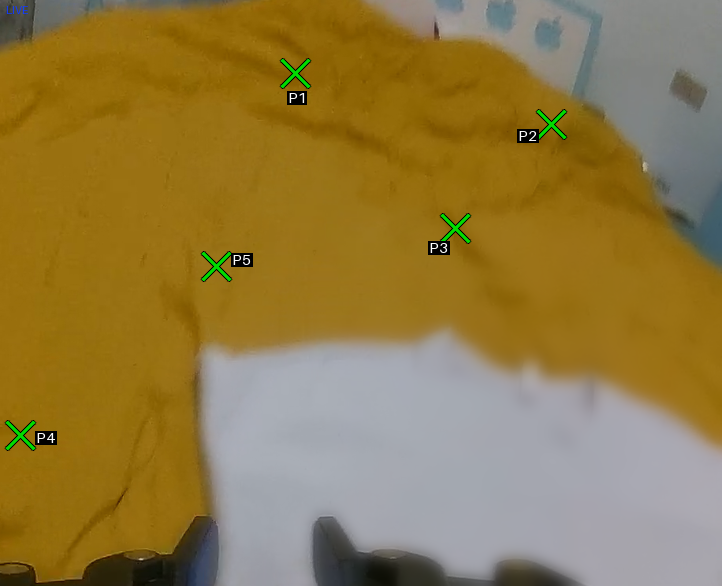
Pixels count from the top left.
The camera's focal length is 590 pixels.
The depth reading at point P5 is 18 inches.
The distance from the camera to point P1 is 44 inches.
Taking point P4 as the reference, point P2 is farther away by 39 inches.
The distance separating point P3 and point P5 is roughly 13 inches.
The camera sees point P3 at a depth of 27 inches.
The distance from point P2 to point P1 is 23 inches.
